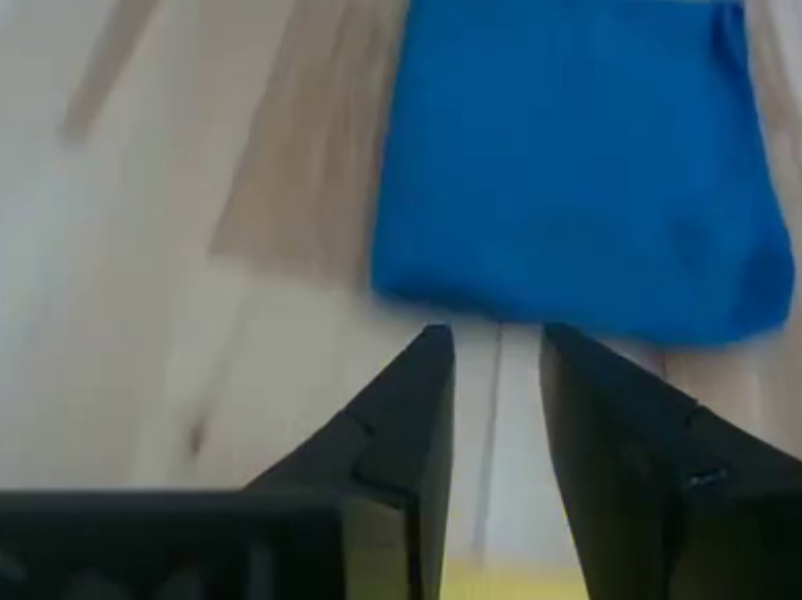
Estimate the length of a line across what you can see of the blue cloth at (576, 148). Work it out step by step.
True size ≈ 14.5 cm
Endpoints: (391, 114), (770, 184)
Size in the image = √((770 - 391)² + (184 - 114)²) = 385 px
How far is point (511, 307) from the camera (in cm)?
20.1
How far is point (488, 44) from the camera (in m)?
0.251
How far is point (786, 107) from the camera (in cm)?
28.8
